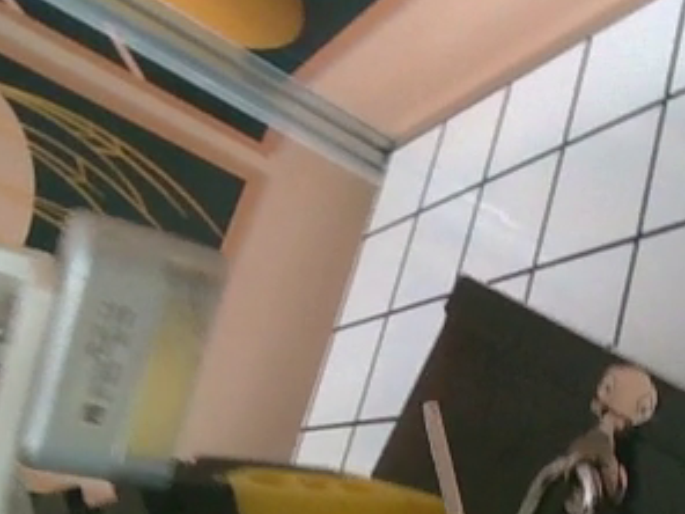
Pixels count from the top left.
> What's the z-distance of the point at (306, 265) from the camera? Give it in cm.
I'd estimate 96.3 centimetres.
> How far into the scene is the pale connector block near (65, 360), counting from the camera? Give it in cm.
The camera is 15.7 centimetres from the pale connector block near (65, 360).
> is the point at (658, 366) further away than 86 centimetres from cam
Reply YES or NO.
NO
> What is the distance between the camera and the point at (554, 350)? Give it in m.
The point at (554, 350) sits about 0.246 metres away.
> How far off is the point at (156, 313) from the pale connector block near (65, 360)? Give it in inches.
They're about 0.6 inches apart.
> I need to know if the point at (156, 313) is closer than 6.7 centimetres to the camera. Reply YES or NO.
NO
